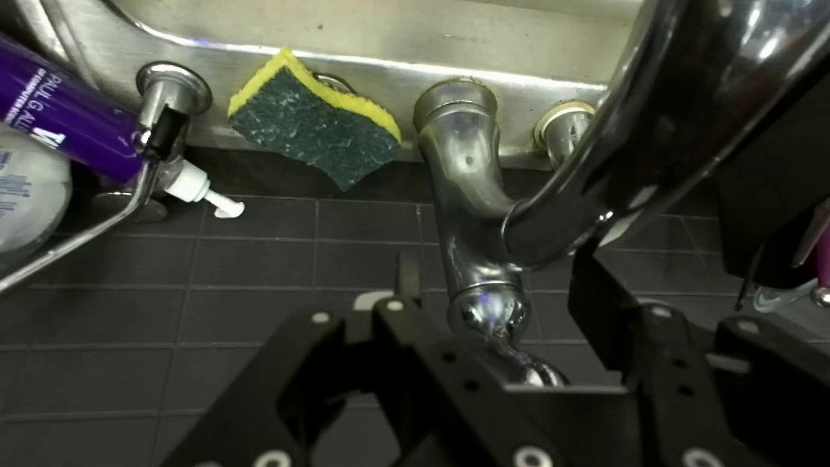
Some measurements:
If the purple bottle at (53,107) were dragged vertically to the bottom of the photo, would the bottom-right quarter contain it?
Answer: No
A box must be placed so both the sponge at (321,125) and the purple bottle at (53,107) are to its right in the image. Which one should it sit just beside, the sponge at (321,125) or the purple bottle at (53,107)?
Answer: The purple bottle
